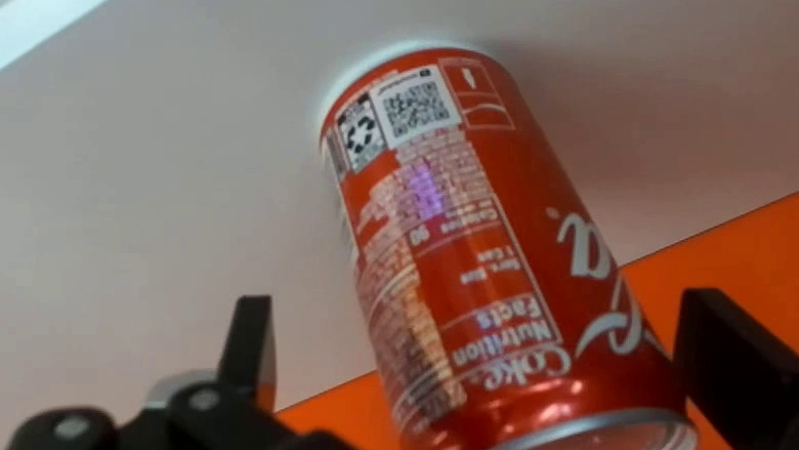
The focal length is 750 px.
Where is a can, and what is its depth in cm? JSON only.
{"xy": [526, 369], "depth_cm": 13.7}
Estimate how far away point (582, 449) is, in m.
0.135
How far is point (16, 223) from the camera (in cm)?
20.9
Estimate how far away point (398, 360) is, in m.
0.153
